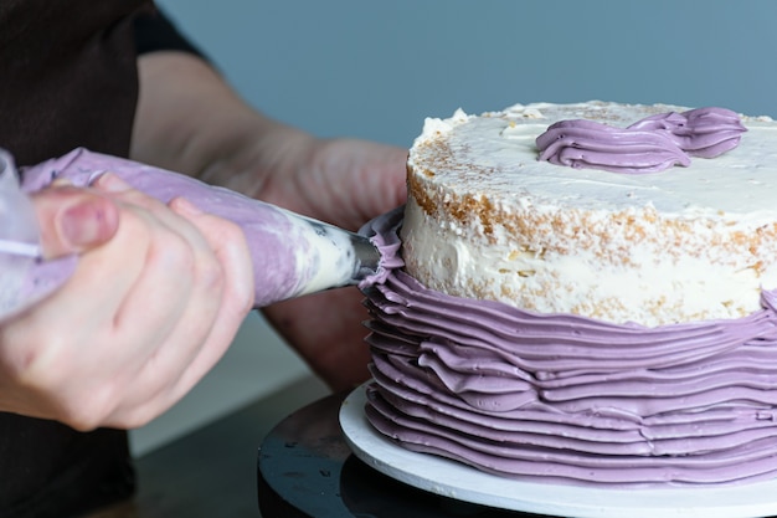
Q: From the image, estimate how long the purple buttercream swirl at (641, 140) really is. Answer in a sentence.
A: My estimate is 0.085 metres.
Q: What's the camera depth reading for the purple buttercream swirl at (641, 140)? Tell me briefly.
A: Depth: 0.743 metres.
